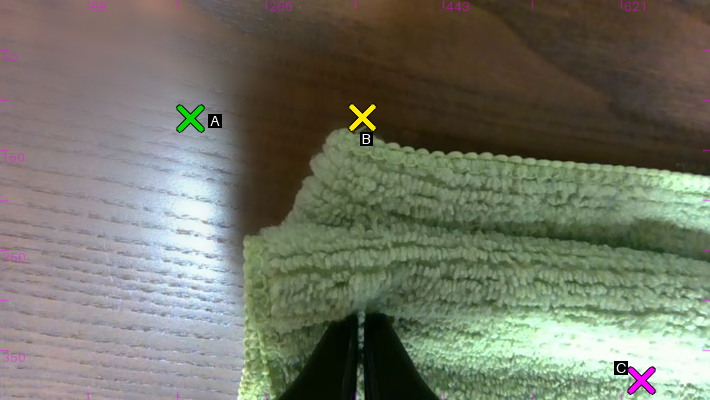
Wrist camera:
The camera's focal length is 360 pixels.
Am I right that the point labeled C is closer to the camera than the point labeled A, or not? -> Nope
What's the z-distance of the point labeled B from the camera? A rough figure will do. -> 77 mm
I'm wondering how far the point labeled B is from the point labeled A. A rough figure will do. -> 36 mm
